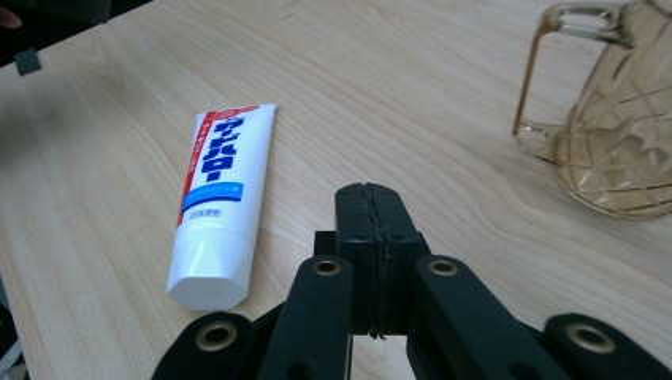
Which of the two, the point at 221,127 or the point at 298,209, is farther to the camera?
the point at 221,127

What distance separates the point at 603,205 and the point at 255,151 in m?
0.199

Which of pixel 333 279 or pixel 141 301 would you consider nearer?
pixel 333 279

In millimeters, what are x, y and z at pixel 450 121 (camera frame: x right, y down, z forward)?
(81, -48, 241)

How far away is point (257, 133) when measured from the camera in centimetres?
22.7

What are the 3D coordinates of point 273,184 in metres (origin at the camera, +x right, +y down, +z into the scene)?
(-0.040, -0.003, 0.224)

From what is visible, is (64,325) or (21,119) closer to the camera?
(64,325)

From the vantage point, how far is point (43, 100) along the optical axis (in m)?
0.309

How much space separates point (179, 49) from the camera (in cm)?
33.6

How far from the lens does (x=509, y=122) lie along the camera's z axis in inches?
9.21

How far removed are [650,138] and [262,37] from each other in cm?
30.4

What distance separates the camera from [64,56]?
0.353 metres

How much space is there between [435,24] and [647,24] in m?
0.207

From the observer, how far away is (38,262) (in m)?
0.207

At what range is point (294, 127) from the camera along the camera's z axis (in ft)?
0.831

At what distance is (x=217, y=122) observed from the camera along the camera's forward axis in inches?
9.42

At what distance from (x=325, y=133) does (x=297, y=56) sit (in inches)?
4.08

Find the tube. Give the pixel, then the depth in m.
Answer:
(216, 197), 0.189 m
